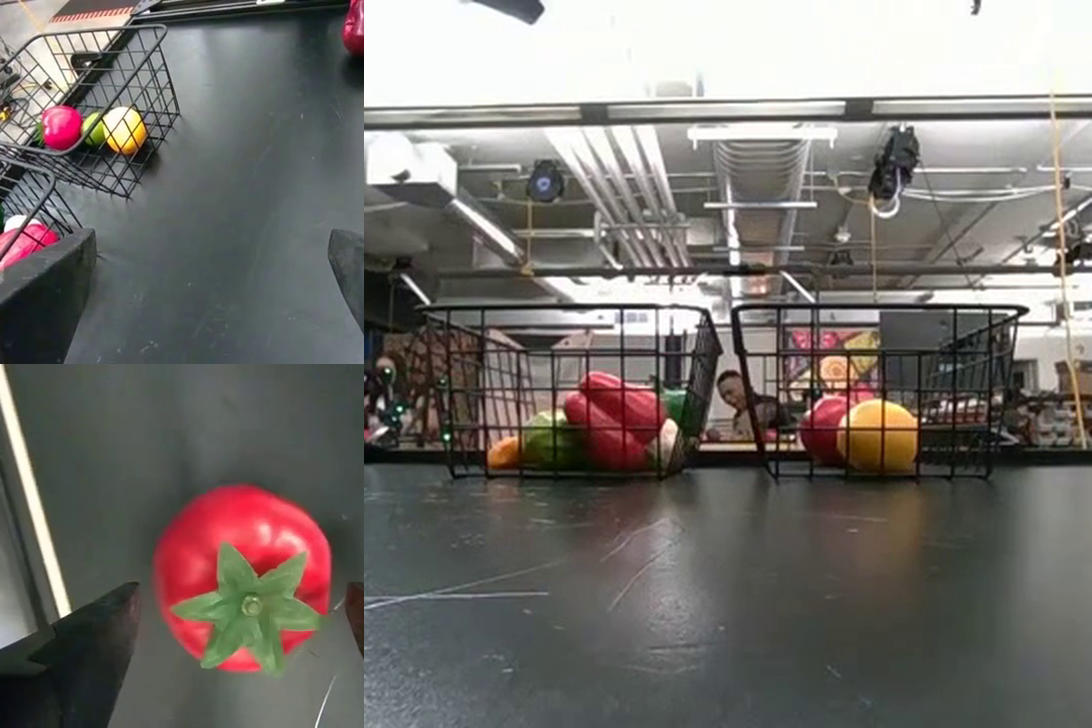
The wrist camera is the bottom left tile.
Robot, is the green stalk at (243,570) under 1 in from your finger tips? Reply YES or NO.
YES

